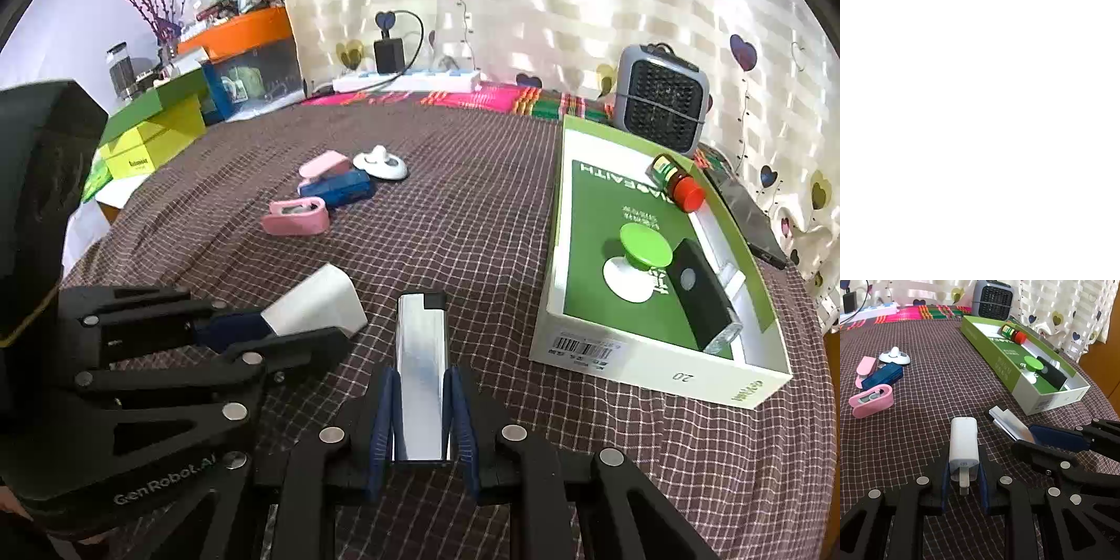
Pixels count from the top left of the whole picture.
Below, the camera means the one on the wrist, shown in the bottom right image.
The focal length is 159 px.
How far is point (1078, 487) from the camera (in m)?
0.07
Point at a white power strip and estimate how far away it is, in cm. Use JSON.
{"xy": [859, 316], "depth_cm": 32.5}
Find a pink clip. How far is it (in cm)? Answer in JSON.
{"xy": [872, 401], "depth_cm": 13.5}
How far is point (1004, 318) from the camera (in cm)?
38.8
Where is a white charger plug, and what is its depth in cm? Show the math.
Location: (963, 443)
Edges: (949, 456), (979, 456)
Apparent span = 979 - 949 = 30 px
True span ≈ 1.9 cm
Depth = focal length * true span / apparent span = 159 * 1.9 / 30 = 10.1 cm
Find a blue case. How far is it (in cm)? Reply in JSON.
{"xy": [883, 379], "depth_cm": 15.7}
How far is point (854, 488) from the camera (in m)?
0.09
